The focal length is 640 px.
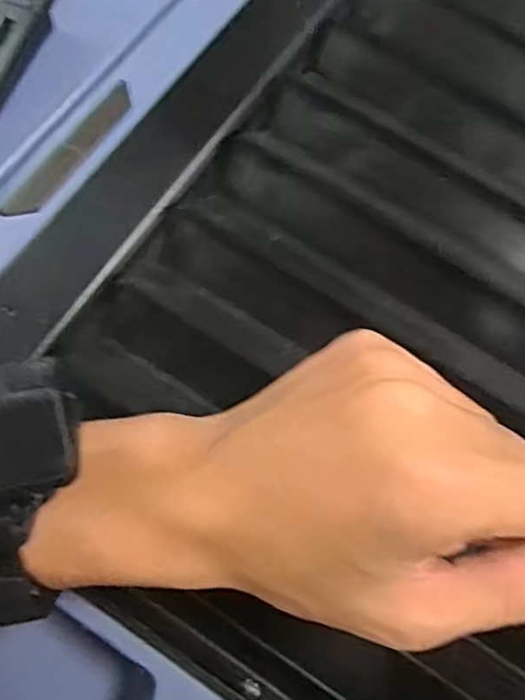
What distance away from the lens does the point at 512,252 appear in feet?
0.99

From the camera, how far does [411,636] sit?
0.18m

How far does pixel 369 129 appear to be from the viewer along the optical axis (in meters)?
0.32

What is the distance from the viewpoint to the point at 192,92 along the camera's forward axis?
0.31 meters

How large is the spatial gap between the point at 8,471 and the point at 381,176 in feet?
0.74

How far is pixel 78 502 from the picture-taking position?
0.20 m

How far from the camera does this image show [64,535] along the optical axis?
0.643 ft

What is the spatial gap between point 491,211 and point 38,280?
0.22 metres

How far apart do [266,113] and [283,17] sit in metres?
0.06

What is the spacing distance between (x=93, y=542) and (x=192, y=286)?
13.7 centimetres

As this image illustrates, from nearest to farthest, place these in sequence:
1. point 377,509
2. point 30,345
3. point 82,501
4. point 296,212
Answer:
point 377,509 < point 82,501 < point 30,345 < point 296,212

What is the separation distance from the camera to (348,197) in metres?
0.31

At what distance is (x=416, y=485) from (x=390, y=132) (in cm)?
22.1

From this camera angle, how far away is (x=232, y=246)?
29.9 cm

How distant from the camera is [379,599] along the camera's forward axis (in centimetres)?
17.7

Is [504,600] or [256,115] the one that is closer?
[504,600]

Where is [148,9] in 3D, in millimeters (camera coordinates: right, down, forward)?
(-58, -176, 323)

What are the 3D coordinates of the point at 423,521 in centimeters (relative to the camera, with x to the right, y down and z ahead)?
(3.9, 4.1, 15.8)

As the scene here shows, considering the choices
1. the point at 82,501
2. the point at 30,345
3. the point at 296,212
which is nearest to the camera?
the point at 82,501

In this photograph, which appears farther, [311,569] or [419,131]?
[419,131]

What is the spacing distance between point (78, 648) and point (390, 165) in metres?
0.25

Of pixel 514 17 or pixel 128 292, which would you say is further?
pixel 514 17

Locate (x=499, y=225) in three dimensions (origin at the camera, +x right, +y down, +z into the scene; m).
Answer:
(0.116, -0.061, 0.306)
